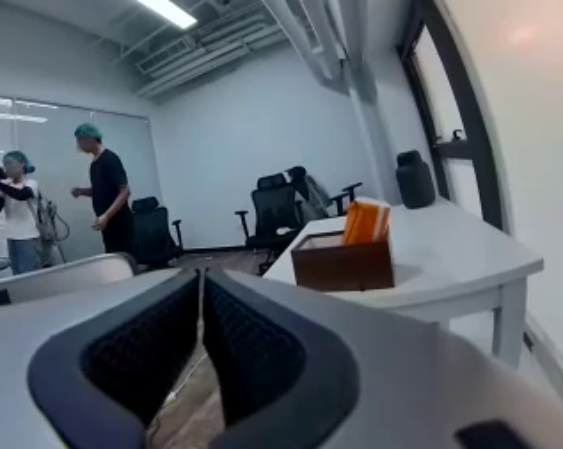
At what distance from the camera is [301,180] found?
3144 millimetres

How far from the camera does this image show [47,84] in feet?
6.730

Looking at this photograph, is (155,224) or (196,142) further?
(196,142)

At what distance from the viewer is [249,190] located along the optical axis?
3761 mm

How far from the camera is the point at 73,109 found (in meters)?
2.450

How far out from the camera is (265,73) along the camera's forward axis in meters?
3.354

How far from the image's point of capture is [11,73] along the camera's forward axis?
1.616 metres

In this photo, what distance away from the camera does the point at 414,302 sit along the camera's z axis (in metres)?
0.519

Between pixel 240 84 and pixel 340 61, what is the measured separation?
4.977ft

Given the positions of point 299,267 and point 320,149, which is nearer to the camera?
point 299,267

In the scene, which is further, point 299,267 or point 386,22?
point 386,22

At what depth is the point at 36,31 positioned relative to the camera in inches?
68.69

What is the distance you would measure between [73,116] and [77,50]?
1.015 meters

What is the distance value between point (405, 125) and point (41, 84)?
12.677ft

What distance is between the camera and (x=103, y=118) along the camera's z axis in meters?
2.917

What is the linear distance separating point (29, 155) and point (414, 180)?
3330 millimetres

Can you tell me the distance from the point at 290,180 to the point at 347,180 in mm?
755

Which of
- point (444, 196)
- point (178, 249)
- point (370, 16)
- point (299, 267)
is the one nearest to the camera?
point (299, 267)

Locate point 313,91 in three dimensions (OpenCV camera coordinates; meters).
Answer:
(0.485, -1.692, 3.271)

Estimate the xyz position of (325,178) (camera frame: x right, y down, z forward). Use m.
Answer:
(0.576, -0.569, 3.487)

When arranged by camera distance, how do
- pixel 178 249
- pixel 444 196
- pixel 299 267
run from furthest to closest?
pixel 178 249 > pixel 444 196 > pixel 299 267

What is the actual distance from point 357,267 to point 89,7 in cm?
373.7

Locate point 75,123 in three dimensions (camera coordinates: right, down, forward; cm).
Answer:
(-252.2, -113.0, 249.8)
